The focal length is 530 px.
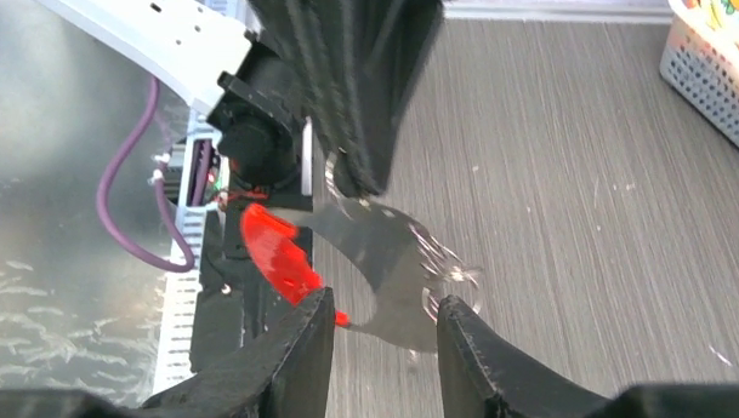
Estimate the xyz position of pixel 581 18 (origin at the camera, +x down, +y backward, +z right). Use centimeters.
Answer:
(-24.2, -66.8, 27.1)

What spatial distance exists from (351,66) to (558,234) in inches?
16.02

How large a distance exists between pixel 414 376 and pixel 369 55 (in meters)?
0.333

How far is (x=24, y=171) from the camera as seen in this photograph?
1.716 ft

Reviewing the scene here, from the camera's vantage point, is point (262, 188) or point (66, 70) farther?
point (66, 70)

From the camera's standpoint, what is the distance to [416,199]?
1.729ft

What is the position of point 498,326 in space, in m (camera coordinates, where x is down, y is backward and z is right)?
(0.107, -0.465, 0.117)

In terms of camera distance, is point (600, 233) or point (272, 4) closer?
point (272, 4)

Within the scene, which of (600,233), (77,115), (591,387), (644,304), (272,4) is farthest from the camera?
(77,115)

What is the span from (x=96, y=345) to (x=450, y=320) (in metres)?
0.418

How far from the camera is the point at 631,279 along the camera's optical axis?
1.618 ft

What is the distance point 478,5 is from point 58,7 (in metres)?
0.470

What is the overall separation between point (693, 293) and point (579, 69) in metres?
0.290

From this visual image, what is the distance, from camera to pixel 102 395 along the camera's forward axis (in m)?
0.424

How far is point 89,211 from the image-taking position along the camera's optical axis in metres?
0.505

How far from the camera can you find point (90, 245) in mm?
487

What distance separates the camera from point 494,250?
19.80 inches

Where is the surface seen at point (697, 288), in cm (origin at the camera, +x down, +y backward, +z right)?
(7.8, -49.1, 32.0)

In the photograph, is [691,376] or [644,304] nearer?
[691,376]

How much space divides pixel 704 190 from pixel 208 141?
0.527 m

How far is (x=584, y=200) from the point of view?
1.753 feet

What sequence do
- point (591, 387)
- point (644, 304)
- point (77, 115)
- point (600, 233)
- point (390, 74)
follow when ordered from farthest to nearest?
point (77, 115) > point (600, 233) > point (644, 304) > point (591, 387) > point (390, 74)

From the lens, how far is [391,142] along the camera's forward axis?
185 millimetres
